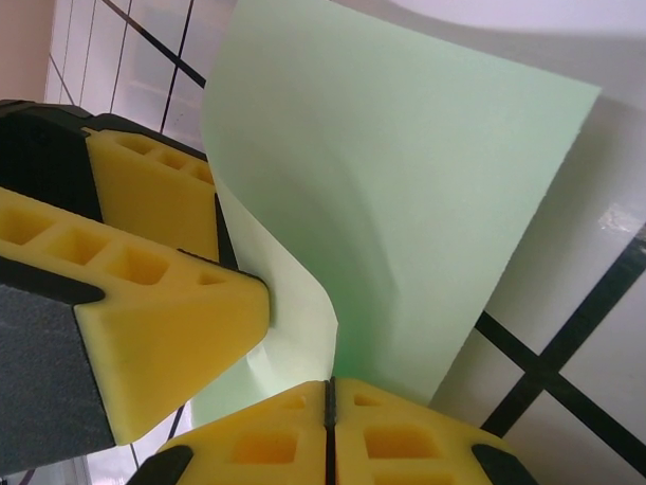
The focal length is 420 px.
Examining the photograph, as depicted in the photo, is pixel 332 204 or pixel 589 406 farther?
pixel 332 204

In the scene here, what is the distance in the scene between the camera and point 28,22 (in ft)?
1.618

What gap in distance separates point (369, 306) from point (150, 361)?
0.049m

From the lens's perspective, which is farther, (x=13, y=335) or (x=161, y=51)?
(x=161, y=51)

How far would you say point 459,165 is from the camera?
83mm

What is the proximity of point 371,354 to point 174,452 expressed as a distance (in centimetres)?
5.0

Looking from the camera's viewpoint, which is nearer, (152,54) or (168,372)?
(168,372)

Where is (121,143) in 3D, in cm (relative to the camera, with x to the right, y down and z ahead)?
(-6.1, -3.0, 12.7)

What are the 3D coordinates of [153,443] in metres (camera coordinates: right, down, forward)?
(-0.088, 0.104, 0.213)

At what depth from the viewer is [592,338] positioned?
6.7cm

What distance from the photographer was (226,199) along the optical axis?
0.120 m

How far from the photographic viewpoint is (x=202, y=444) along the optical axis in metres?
0.064

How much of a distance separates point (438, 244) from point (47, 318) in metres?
0.073

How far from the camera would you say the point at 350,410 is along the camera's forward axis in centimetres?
7.4

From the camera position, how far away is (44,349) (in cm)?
7.1

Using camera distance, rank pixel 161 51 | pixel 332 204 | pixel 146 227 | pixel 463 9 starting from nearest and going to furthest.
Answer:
pixel 463 9 < pixel 332 204 < pixel 146 227 < pixel 161 51

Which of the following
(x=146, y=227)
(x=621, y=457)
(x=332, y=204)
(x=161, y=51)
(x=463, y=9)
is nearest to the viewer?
(x=621, y=457)

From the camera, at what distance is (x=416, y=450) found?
7.0 cm

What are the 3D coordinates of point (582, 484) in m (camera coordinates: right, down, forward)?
(0.043, 0.040, 0.067)

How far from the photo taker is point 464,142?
8.2cm

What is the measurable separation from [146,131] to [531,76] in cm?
11.5

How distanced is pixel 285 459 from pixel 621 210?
0.222ft
